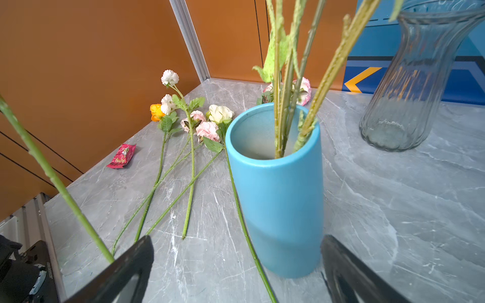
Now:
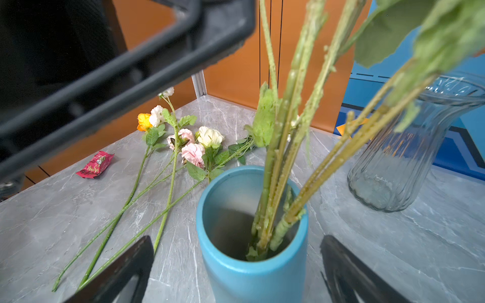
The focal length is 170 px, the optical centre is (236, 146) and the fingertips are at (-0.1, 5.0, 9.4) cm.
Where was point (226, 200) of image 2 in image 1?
[247, 141]
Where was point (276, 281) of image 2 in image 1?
[296, 173]
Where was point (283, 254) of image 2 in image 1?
[300, 151]
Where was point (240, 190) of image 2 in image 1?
[258, 131]
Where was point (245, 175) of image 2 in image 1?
[261, 114]
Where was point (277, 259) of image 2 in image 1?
[295, 154]
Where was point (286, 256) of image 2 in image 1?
[302, 151]
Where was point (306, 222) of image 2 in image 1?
[317, 129]
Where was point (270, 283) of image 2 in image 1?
[292, 176]
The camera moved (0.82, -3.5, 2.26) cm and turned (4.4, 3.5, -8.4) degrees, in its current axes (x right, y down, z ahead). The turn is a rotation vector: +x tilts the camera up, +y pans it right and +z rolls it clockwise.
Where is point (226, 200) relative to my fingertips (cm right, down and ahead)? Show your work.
Same point in image 1: (247, 141)
Lens distortion: small, but non-square pixels can throw off triangulation
Depth ≈ 13.8 cm
Right of the camera ≈ -0.8 cm
Down from the camera ≈ 4.1 cm
Offset = (right, down, depth) − fingertips = (-0.8, 4.1, 13.8) − (-0.1, 5.0, 9.4) = (-0.7, -0.9, 4.4) cm
Between the fingers? no
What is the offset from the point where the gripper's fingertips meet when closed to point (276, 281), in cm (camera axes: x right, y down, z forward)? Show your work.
Same point in image 1: (296, 173)
Lens distortion: small
Corrected for the turn = (296, 173) rotated by (-4.4, -3.5, 8.4) degrees = (280, 194)
Disparity in y = 194 − 281 = -87 px
Pixels from centre = 194 − 146 = 48 px
Depth = (focal length × move down − pixels from centre × move ahead) / disparity = (170 × (-3.5) − 48 × 2.26) / (-87) = (-595 − 108.48) / (-87) = -703.48 / (-87) = 8.1 cm
Right of the camera ≈ 1.9 cm
Down from the camera ≈ 6.0 cm
Offset = (right, down, depth) − fingertips = (1.9, 6.0, 8.1) − (-0.1, 5.0, 9.4) = (2.0, 1.0, -1.3) cm
Between the fingers? yes
